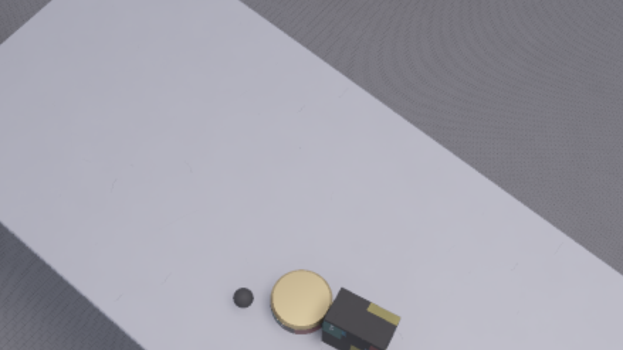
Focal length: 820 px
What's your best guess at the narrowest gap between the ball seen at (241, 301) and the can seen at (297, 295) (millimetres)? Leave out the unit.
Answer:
23
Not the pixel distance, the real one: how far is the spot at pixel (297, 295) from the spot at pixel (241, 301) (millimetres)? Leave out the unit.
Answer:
76
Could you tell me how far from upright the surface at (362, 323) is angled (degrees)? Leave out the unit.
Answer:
90
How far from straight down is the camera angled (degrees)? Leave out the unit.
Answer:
26
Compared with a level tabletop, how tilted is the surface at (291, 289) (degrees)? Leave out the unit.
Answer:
0
